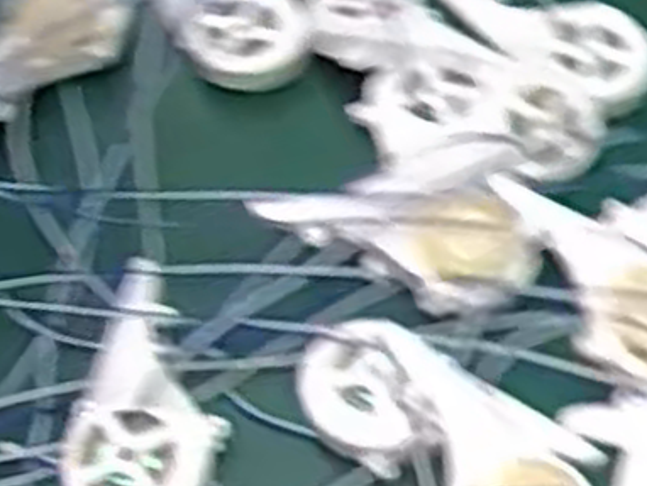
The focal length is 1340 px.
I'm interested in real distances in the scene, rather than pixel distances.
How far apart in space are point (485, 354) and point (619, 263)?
57 mm

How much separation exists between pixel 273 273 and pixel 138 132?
0.07 m

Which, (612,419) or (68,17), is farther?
(68,17)

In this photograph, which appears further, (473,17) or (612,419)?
(473,17)

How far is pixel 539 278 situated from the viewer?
450 mm

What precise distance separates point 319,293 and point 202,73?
0.11 metres

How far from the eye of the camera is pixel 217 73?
1.699ft

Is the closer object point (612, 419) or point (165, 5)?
point (612, 419)

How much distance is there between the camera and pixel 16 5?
1.712ft

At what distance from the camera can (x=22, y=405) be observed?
45.1 centimetres

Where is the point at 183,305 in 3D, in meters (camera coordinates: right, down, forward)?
(-0.046, 0.021, 0.458)

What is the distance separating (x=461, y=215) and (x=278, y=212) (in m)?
0.06

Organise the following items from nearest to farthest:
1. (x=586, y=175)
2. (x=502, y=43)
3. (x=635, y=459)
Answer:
(x=635, y=459)
(x=586, y=175)
(x=502, y=43)

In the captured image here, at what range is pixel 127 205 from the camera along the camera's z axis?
478mm

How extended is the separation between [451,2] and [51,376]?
215 millimetres

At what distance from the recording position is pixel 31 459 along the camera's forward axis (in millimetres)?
440

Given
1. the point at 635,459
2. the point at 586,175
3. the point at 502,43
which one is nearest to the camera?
the point at 635,459

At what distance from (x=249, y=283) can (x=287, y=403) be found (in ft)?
0.14

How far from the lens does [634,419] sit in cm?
43.2

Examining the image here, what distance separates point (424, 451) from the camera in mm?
427

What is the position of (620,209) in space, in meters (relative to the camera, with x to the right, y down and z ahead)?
(0.106, -0.012, 0.472)

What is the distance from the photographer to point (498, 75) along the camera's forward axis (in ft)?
1.61

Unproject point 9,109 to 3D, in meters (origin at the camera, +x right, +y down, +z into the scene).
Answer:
(-0.114, -0.049, 0.501)
